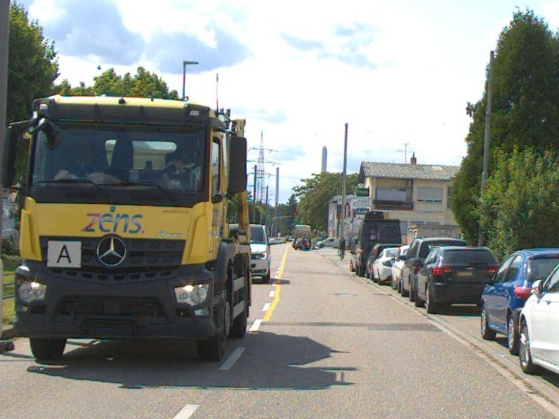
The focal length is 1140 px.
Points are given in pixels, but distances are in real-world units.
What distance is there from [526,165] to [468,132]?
751 centimetres

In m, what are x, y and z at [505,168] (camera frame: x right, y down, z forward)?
(10.97, -1.90, 54.84)

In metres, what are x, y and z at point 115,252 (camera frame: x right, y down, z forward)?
(-1.96, 0.50, 14.08)

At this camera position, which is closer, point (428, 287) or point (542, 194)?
point (428, 287)

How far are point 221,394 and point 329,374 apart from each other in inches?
84.3

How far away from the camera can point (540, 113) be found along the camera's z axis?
58581 millimetres

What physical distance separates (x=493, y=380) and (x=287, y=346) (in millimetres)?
4598

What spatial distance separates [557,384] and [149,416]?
15.6 ft

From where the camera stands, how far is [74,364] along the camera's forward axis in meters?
14.3

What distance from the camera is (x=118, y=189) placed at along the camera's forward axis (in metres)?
14.1

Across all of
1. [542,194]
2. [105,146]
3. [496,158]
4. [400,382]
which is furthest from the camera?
[496,158]

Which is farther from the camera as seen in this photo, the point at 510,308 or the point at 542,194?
the point at 542,194

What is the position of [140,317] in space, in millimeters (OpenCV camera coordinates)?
(-1657, 1247, 13984)

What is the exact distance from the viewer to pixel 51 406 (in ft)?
35.2

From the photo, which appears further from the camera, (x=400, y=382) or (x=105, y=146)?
(x=105, y=146)

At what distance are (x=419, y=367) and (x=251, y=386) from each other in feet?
9.02

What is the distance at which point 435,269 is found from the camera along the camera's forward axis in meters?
24.4

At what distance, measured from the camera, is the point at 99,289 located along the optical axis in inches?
540

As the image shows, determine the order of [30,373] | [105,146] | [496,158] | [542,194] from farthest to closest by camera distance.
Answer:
[496,158] > [542,194] > [105,146] > [30,373]

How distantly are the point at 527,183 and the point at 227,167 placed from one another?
119 ft

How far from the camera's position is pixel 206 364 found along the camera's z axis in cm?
1439

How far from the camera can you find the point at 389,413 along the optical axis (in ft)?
33.4

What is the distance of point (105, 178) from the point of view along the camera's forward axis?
50.0 ft
